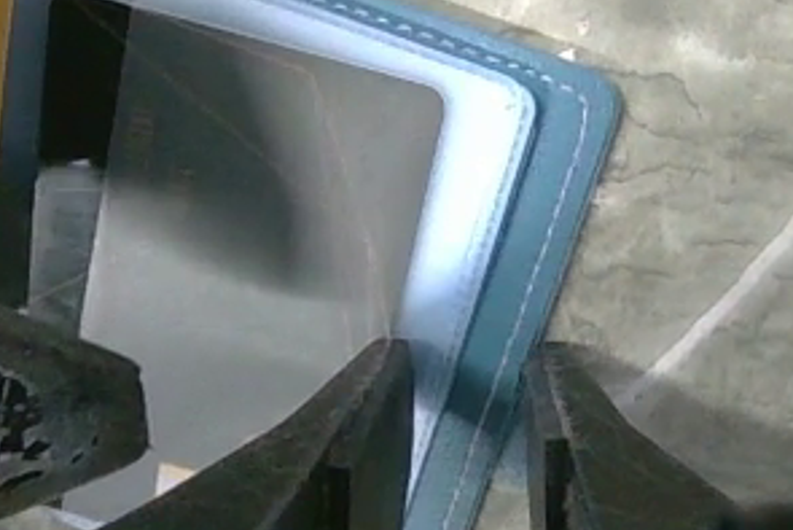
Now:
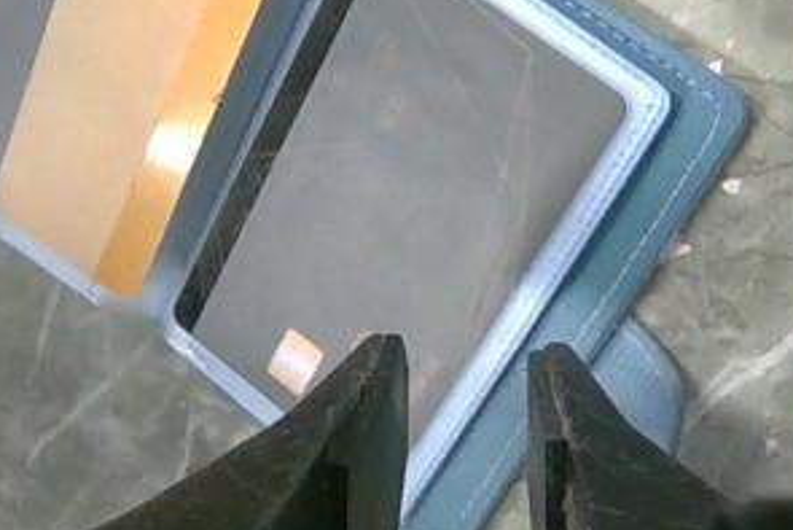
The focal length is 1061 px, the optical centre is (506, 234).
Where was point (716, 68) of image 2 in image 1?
[569, 57]
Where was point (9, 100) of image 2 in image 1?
out of view
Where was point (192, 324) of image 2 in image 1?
out of view
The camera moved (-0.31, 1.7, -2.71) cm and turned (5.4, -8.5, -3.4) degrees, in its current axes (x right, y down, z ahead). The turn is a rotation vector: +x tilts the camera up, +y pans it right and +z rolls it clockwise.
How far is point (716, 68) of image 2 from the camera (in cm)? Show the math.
Match in image 1: (569, 57)
Lens distortion: small
With the camera's turn undone = (569, 57) rotated by (-5.4, 8.5, 3.4) degrees = (736, 165)
Disparity in y = 165 - 68 = 97 px
Pixels from centre = 165 - 234 = -69 px
Depth = (focal length * move down - pixels from centre * move ahead) / disparity = (1061 * 1.7 - (-69) * (-2.71)) / 97 = (1803.7 - 186.99) / 97 = 1616.71 / 97 = 16.7 cm
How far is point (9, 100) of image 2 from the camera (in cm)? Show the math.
Match in image 1: out of view, so can't triangulate
Depth by eye: about 19.9 cm
